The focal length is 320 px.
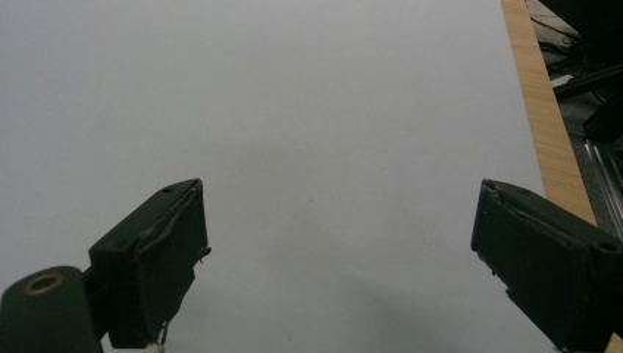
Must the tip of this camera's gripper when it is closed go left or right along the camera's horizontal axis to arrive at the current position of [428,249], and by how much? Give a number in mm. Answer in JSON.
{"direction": "right", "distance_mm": 47}

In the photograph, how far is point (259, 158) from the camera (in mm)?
175

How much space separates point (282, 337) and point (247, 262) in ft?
0.113

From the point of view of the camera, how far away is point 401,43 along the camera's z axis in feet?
0.825

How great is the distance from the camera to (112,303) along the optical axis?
6.3 cm

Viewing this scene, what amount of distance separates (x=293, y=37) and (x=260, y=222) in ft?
0.521

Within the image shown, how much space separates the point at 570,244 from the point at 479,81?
0.648 feet

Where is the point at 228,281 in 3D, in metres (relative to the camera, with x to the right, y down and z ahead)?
(-0.035, 0.045, 0.136)

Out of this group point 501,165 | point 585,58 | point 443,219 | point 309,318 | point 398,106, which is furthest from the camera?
point 585,58

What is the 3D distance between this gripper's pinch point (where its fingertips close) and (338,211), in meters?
0.049

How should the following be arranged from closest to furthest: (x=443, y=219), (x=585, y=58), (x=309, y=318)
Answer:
(x=309, y=318)
(x=443, y=219)
(x=585, y=58)

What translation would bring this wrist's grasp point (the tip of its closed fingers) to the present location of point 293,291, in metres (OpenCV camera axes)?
(-0.016, 0.043, 0.024)

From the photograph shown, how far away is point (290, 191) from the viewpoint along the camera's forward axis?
0.164 m

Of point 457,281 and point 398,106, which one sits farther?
point 398,106

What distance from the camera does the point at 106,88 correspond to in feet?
0.647

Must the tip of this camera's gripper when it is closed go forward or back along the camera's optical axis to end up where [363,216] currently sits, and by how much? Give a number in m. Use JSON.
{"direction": "forward", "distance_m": 0.047}

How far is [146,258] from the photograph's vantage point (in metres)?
0.064

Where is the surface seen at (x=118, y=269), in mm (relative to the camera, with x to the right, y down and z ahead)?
(-37, 18, 61)

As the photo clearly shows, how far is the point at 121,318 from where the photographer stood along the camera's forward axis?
0.064 meters

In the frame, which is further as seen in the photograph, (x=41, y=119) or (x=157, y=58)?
(x=157, y=58)

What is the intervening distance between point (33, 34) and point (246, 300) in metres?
0.246

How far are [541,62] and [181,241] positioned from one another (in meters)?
0.332

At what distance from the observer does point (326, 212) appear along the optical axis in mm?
159

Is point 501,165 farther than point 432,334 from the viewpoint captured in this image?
Yes

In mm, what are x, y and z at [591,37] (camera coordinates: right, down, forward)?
(1135, -561, 1286)

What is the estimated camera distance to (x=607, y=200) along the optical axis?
3.480 feet

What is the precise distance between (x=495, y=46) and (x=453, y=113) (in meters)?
0.102
